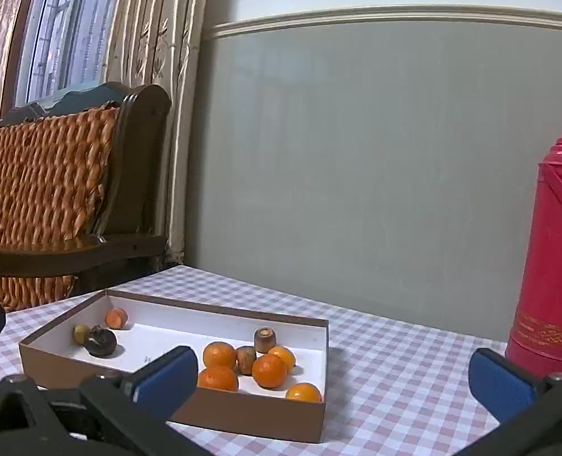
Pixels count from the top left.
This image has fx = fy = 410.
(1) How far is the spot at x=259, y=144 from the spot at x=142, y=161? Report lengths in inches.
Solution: Best guess: 10.5 inches.
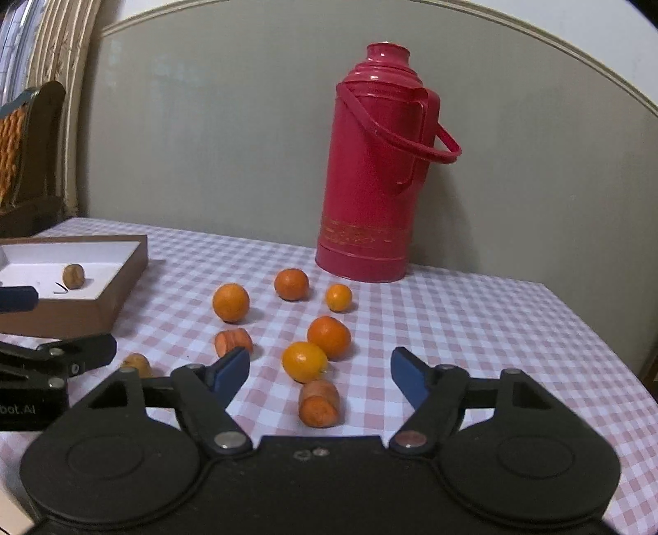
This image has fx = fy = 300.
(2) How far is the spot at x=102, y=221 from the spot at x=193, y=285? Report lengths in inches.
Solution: Best guess: 18.3 inches.
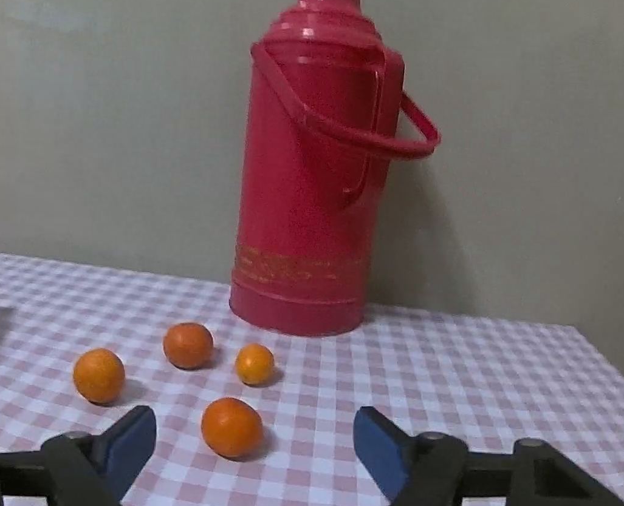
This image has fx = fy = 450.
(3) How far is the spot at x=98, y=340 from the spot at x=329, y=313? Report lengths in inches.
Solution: Best guess: 9.0 inches.
